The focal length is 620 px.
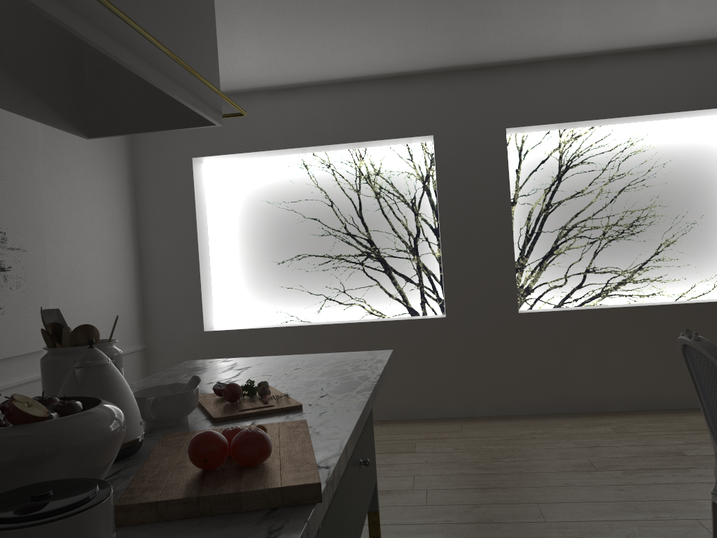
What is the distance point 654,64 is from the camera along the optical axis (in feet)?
13.5

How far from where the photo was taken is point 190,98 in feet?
4.92

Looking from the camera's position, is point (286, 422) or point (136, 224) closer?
point (286, 422)

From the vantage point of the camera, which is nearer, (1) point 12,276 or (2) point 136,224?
(1) point 12,276

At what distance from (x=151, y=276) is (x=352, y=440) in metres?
3.60

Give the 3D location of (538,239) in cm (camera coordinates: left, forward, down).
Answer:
(-133, 460, -22)

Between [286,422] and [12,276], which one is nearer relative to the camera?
[286,422]

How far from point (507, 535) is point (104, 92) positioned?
6.86 ft

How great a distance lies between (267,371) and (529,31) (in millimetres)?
2622

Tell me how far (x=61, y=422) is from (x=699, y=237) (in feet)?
15.2

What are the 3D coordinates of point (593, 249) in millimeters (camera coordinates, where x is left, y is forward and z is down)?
(-1721, 4550, -141)

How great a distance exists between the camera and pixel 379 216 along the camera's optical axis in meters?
4.75

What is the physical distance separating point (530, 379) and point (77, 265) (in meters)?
3.01

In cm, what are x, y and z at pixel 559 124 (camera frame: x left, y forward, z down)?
(-136, 421, -98)

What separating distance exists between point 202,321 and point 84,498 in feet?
12.7

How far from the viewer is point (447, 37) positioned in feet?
11.9

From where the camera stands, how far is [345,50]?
3.73 m

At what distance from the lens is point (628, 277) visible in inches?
178

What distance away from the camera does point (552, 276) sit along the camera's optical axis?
4589mm

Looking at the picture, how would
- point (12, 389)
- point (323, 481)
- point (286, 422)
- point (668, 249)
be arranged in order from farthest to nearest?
1. point (668, 249)
2. point (12, 389)
3. point (286, 422)
4. point (323, 481)

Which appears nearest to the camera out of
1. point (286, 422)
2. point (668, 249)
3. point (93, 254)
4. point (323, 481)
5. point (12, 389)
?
point (323, 481)

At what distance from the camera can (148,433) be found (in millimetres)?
1391

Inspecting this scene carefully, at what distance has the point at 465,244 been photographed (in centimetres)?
426
